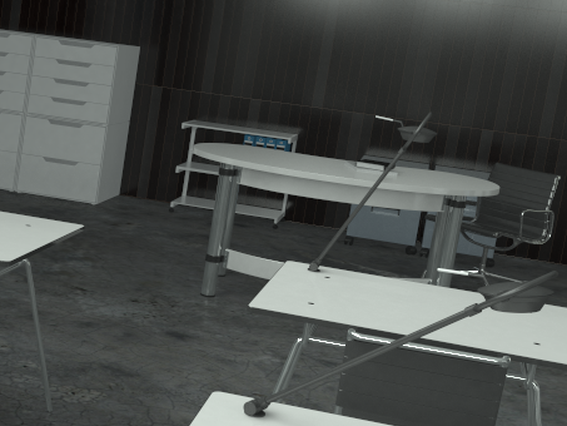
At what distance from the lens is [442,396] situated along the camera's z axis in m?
2.77

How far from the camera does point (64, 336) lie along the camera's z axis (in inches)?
185

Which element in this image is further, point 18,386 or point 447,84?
point 447,84

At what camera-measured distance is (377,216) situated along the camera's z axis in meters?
7.75

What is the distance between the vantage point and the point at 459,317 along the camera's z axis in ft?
6.38

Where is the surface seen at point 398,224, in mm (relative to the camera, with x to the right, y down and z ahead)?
(776, 76, 7738)

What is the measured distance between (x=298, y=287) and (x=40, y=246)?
0.79 m

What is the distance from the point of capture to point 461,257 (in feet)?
26.1

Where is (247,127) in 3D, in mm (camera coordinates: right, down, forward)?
(-274, -646, 8362)

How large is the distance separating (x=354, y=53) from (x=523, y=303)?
646 cm

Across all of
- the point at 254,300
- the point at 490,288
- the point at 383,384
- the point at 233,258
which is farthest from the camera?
the point at 233,258

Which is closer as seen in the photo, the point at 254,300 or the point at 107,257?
the point at 254,300

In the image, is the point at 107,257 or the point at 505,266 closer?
the point at 107,257

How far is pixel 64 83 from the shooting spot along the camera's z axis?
27.8 ft

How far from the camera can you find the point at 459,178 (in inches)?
236

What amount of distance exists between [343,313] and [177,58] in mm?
5583

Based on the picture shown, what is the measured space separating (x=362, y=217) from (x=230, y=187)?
7.39ft

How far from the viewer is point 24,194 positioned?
801 centimetres

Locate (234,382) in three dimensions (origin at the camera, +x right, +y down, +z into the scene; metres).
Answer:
(-0.20, 0.67, 4.45)

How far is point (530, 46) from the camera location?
8.01m

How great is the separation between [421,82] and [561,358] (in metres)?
5.39

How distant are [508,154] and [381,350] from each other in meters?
6.31

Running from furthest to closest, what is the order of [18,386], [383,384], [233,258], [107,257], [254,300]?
1. [107,257]
2. [233,258]
3. [18,386]
4. [254,300]
5. [383,384]
